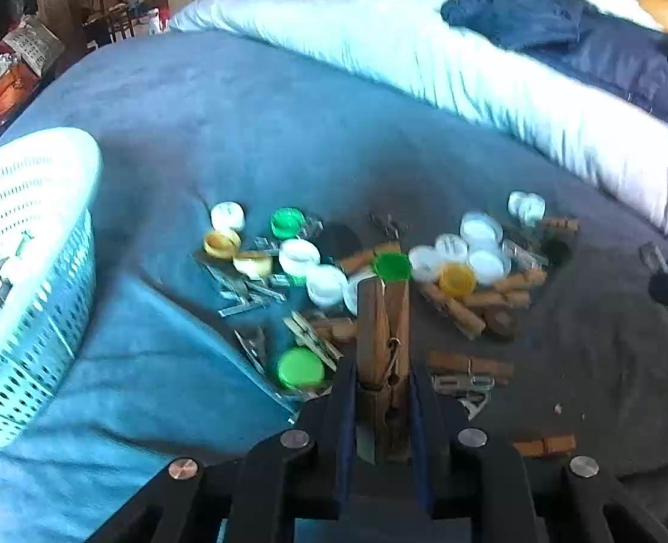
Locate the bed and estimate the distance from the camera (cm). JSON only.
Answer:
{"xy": [235, 112], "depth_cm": 48.9}

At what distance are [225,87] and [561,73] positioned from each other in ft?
1.82

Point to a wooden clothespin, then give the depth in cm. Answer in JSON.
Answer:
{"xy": [383, 333], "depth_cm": 11.2}

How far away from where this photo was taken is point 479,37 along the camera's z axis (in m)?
0.46

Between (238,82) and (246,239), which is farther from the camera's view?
(238,82)

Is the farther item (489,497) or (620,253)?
(620,253)

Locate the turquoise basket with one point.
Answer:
(48, 172)

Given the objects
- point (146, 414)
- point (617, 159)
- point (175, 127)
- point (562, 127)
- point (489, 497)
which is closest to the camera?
point (489, 497)

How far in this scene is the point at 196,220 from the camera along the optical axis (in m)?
0.33

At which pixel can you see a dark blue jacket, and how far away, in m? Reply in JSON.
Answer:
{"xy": [648, 69], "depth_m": 0.372}

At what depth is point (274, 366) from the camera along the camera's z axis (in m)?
0.23

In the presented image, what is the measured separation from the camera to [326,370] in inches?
9.06

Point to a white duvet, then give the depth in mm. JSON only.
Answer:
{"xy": [498, 81], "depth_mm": 413}

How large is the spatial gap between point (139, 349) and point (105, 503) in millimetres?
116

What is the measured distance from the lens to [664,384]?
0.668ft

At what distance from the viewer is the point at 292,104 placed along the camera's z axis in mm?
501

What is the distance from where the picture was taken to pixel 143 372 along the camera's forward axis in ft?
0.74

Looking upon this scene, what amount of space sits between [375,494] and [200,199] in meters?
0.31

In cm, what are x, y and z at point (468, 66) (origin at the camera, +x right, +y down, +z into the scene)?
(18.3, -29.4, 43.8)

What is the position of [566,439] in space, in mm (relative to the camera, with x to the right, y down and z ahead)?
(151, 114, 189)

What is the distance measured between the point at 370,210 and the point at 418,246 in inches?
2.43

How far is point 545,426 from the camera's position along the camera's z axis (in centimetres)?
20.3
